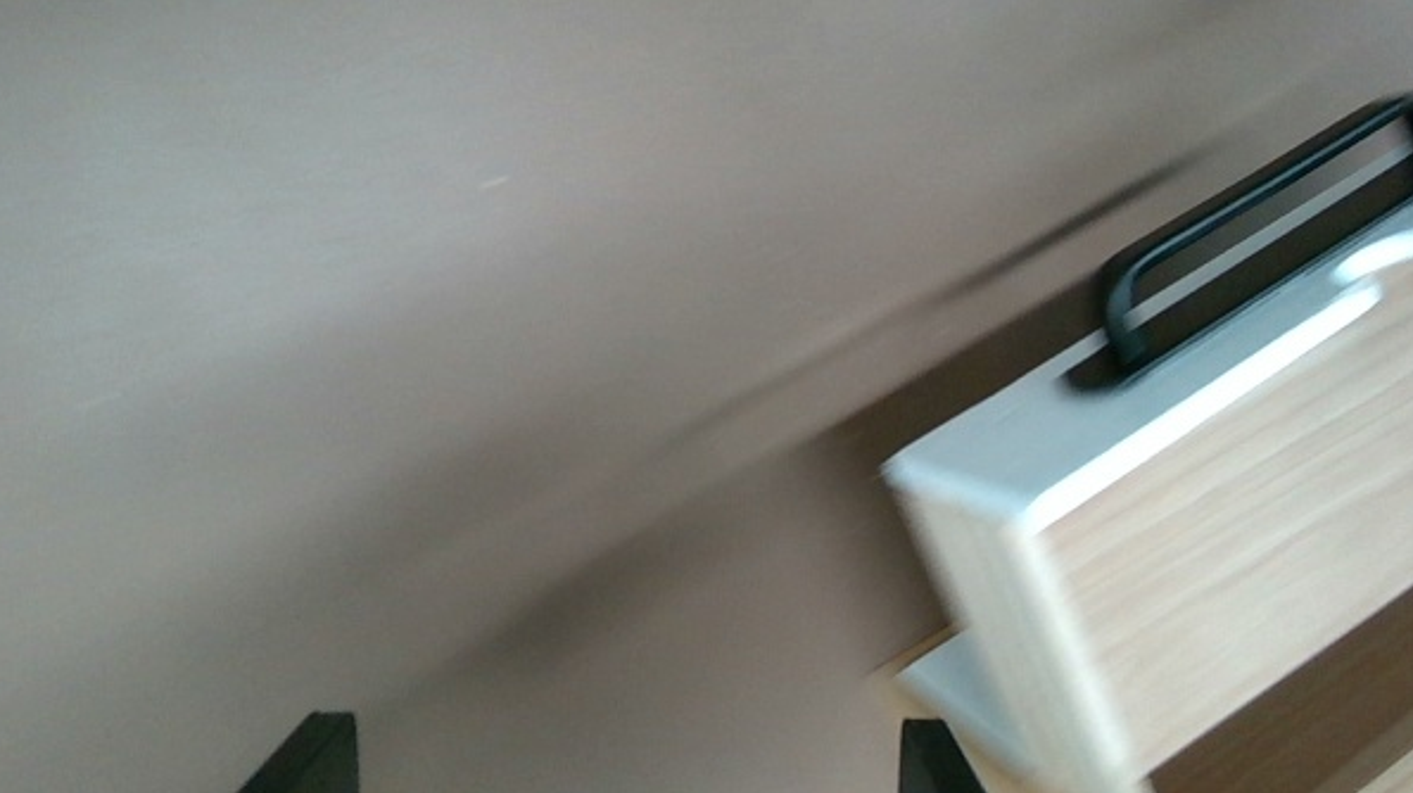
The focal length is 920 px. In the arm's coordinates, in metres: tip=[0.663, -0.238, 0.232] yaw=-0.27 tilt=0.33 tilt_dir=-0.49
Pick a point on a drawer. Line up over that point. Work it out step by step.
Drawer: pixel (1255, 523)
Where the gripper would land: (485, 450)
Offset right in the picture ≈ 0.291 m
Offset up in the picture ≈ -0.029 m
Picture right, in the arm's axes = (cos(yaw), sin(yaw)) = (cos(-0.27), sin(-0.27)) = (0.964, -0.267)
Picture up, in the arm's axes = (-sin(yaw), cos(yaw)) = (0.267, 0.964)
Move = offset right × picture right + offset up × picture up = 0.291 × (0.964, -0.267) + (-0.029) × (0.267, 0.964) = (0.273, -0.106) m
New position = tip + move = (0.663, -0.238) + (0.273, -0.106) = (0.936, -0.344) m
Length of the move = √(0.273² + (-0.106)²) = 0.293 m
Lined up to begin with (within 0.02 m)? 0.293 ≥ 0.02, so no
